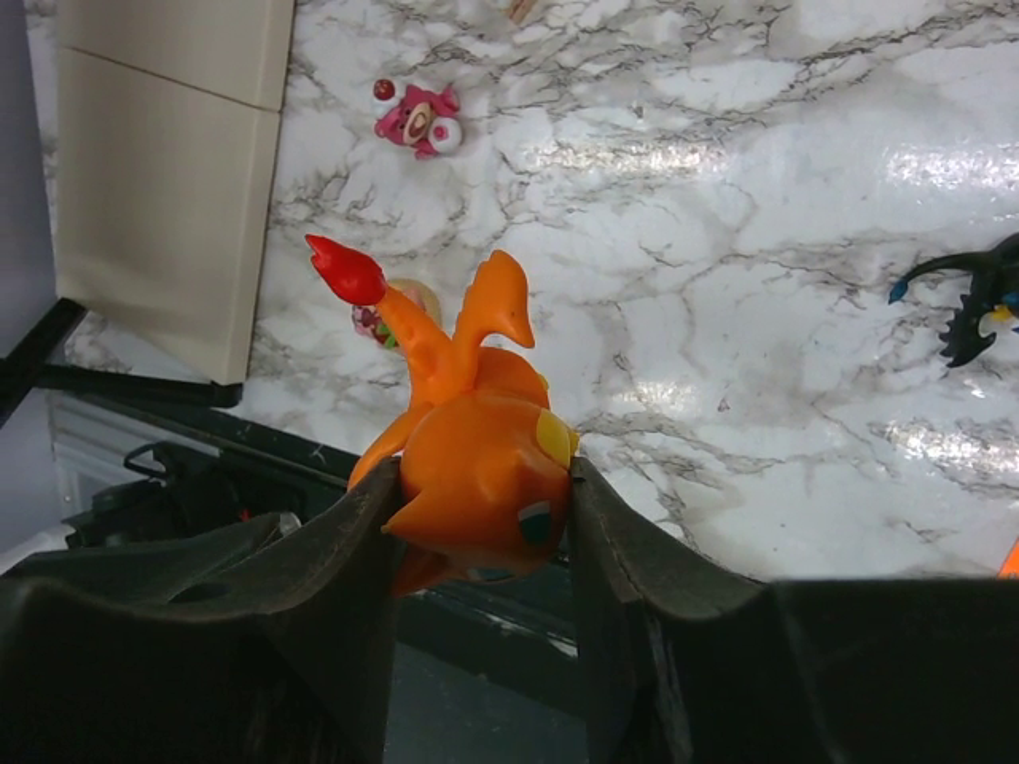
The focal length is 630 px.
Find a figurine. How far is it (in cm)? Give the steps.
Pixel: (416, 118)
Endpoints: (378, 119), (454, 119)
Span in the image = 454 - 378 = 76 px
True span ≈ 5.0 cm
Depth = focal length × true span / span in the image = 630 × 5.0 / 76 = 41.4 cm
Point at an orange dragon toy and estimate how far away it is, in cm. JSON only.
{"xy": [486, 449], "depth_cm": 12.2}
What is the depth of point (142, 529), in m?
0.498
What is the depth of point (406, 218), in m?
0.455
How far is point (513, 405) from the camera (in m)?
0.135
